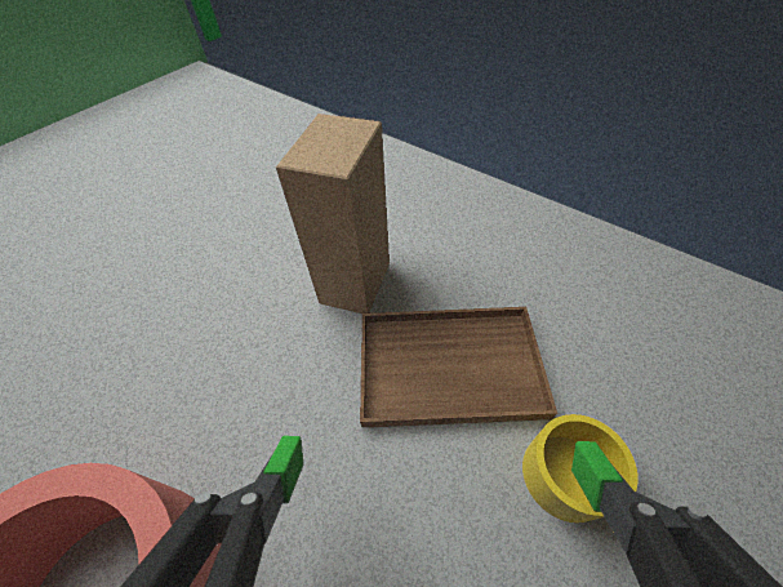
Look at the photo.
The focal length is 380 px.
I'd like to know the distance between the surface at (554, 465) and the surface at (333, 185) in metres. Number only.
0.181
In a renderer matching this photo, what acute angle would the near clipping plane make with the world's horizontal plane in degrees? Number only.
38
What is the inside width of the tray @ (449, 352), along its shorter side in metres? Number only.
0.069
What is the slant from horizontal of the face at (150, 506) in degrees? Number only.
0
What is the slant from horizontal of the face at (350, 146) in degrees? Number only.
0
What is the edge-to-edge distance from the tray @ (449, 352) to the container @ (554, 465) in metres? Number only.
0.007
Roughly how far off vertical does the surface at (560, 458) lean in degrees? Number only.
90
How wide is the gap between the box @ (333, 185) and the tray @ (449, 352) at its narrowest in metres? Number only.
0.005
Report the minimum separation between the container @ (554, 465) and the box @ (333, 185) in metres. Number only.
0.128
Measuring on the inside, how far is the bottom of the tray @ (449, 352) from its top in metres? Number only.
0.008
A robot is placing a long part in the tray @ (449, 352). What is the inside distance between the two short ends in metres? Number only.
0.105
